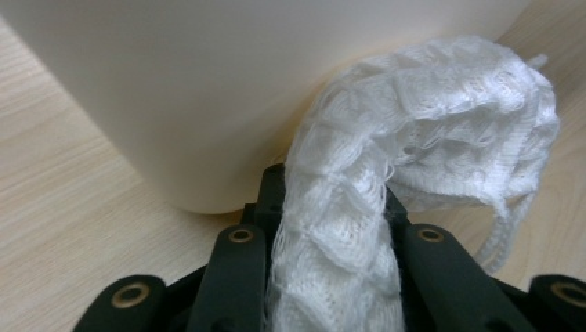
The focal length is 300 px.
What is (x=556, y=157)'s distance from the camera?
0.550 feet

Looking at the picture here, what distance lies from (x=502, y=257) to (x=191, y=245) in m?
0.135

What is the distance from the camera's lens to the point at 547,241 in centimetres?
14.3

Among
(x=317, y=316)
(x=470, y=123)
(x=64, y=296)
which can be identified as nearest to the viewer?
(x=317, y=316)

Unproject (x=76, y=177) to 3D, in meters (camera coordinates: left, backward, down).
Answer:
(0.107, -0.147, 0.006)

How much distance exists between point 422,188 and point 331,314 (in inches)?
2.31

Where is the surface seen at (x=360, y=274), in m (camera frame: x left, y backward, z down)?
(-0.014, -0.064, 0.023)

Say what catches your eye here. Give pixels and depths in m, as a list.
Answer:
- cloth (415, 139): 0.085 m

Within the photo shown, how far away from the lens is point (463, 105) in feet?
0.269

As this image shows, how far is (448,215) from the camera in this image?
5.49 inches

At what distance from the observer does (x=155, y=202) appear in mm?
143

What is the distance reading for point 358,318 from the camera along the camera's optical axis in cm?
6.2

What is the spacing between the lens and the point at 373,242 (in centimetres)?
6.7

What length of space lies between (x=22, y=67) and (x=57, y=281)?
139mm

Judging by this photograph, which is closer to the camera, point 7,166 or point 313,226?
point 313,226

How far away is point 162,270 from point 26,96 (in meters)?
0.135

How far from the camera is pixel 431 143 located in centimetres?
8.9

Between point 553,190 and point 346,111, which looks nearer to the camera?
point 346,111
